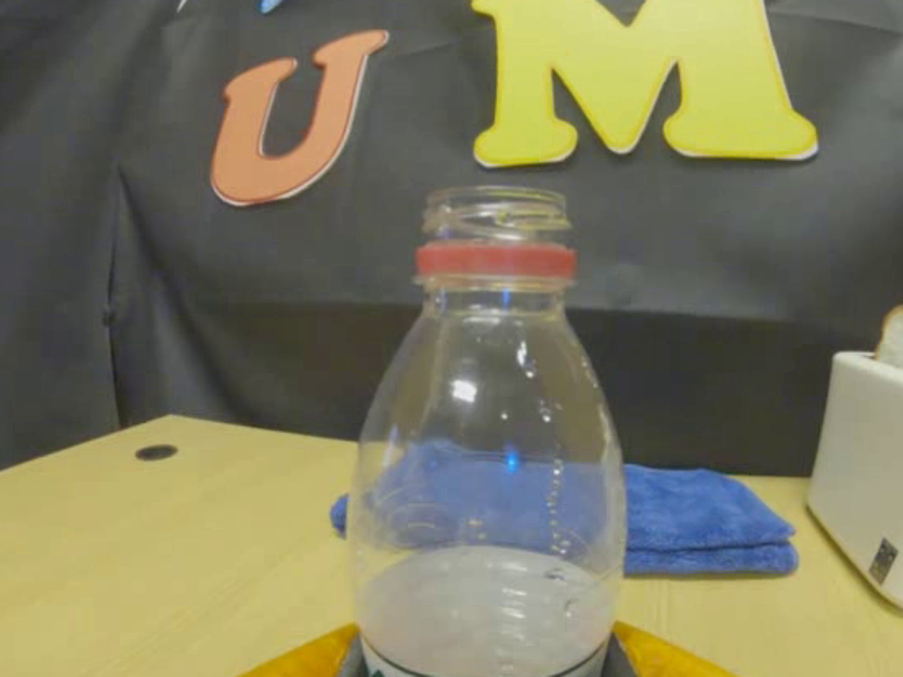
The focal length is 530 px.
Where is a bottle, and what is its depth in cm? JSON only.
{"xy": [490, 467], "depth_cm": 8.8}
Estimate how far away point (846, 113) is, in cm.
34.5
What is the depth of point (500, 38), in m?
0.491
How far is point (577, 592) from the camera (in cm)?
9.3
